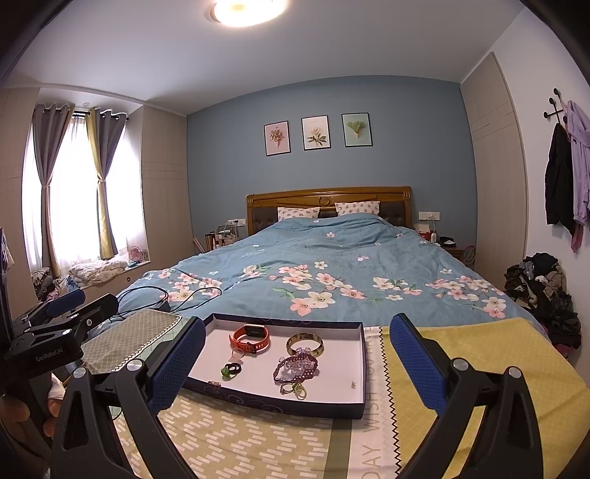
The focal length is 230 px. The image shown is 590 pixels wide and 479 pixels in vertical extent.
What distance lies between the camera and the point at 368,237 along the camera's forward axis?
167.7cm

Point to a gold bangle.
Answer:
(304, 343)

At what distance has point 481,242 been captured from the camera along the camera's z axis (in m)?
1.864

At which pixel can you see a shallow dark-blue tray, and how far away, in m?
(280, 404), 0.220 m

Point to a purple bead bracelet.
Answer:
(295, 369)

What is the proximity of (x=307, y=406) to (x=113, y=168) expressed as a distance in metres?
2.911

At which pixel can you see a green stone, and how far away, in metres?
[225,373], 0.292 metres

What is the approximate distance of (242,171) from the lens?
2529 millimetres

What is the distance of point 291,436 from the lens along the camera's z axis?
191mm

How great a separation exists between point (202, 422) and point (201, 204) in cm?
295.3

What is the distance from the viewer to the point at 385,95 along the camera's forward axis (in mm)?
1894

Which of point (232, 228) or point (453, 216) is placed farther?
point (232, 228)

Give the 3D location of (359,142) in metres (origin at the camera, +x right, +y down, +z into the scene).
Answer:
(0.670, -1.198, 2.115)

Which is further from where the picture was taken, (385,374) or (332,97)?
(332,97)

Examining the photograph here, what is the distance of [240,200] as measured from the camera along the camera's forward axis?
2615 millimetres

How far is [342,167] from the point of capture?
2.232 metres

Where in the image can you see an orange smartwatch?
(251, 338)

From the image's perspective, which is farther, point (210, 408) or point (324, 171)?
point (324, 171)

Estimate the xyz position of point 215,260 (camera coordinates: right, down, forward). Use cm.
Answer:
(-50.0, 3.0, 133.8)

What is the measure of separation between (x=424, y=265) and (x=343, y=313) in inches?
24.99

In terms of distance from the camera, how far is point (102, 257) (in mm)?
1824

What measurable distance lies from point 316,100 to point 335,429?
2.732m
